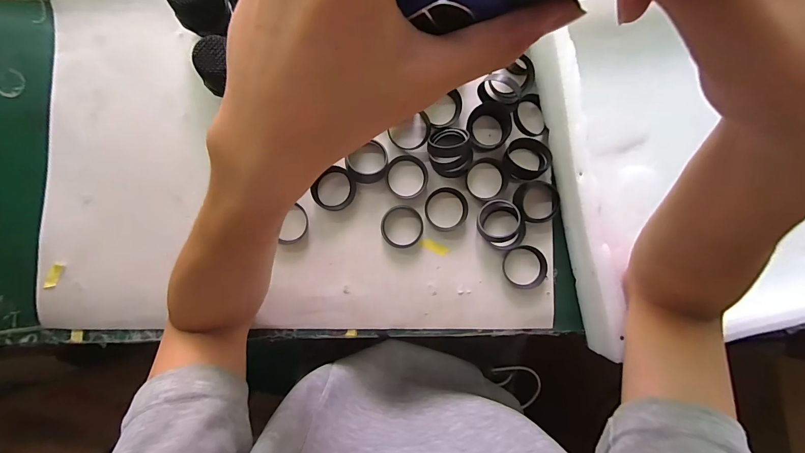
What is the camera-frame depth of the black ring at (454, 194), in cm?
36.0
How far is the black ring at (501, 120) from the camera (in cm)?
36.1
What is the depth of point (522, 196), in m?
0.350
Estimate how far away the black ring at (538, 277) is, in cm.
36.0
